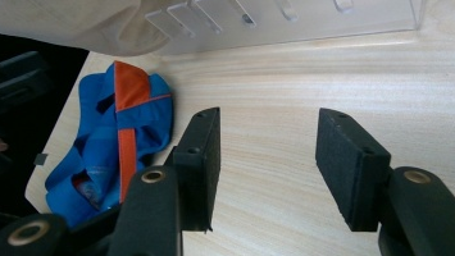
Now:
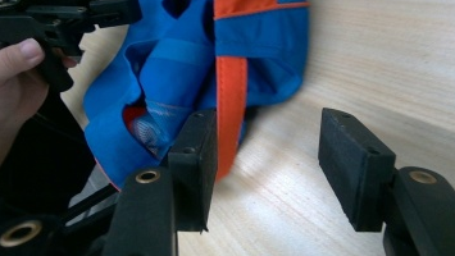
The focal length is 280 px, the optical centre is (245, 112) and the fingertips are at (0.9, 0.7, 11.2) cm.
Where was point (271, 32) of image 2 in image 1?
[146, 113]
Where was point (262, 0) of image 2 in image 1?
[140, 98]
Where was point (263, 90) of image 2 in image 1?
[152, 145]
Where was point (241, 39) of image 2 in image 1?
[130, 119]
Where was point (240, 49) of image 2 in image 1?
[130, 124]
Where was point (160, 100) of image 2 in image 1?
[93, 164]
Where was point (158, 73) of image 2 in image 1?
[92, 148]
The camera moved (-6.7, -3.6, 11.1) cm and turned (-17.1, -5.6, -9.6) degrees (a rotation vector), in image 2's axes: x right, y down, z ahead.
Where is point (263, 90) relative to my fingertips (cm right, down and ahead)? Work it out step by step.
Same point in image 1: (152, 145)
Lens distortion: small
With the camera's turn undone = (152, 145) rotated by (17.1, 5.6, 9.6) degrees = (183, 48)
Disparity in x = 183 − 263 = -80 px
Pixels from centre = 183 − 245 = -62 px
Depth = (focal length × move right − pixels from centre × move ahead) / disparity = (280 × (-6.7) − (-62) × 11.1) / (-80) = (-1876 − (-688.2)) / (-80) = -1187.8 / (-80) = 14.8 cm
Right of the camera = (x − centre x) × depth / focal length = (263 − 245) × 14.8 / 280 = 1.0 cm
Down from the camera = (y − centre y) × depth / focal length = (90 − 112) × 14.8 / 280 = -1.2 cm
Offset = (right, down, depth) − fingertips = (1.0, -1.2, 14.8) − (0.9, 0.7, 11.2) = (0.1, -1.9, 3.6) cm
Between the fingers? no
